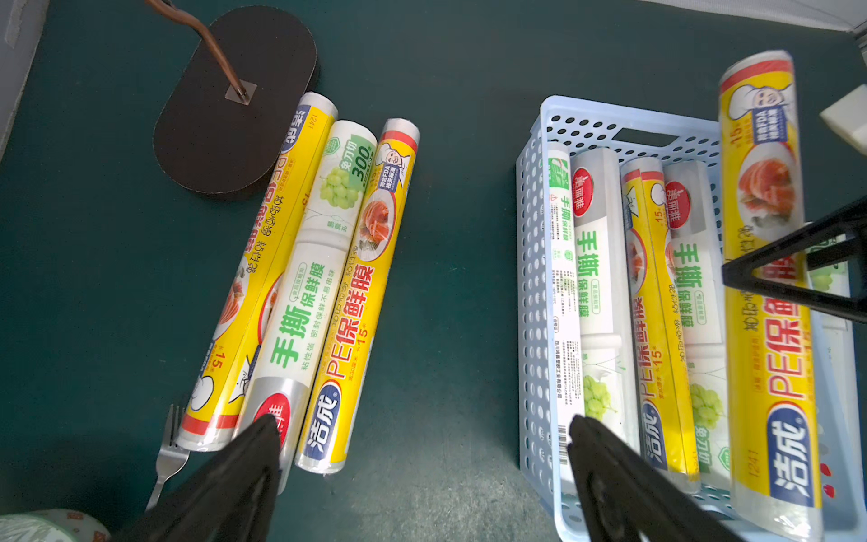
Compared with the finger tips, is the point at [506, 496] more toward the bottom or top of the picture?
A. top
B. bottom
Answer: B
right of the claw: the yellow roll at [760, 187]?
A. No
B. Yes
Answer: B
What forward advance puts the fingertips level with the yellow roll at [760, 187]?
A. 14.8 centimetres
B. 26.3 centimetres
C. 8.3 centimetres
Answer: A
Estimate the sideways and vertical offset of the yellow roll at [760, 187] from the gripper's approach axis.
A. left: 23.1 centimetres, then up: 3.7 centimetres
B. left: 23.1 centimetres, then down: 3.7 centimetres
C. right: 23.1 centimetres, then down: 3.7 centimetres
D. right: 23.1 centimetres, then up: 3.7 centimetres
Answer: D
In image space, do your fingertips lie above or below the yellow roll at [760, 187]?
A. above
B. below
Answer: B
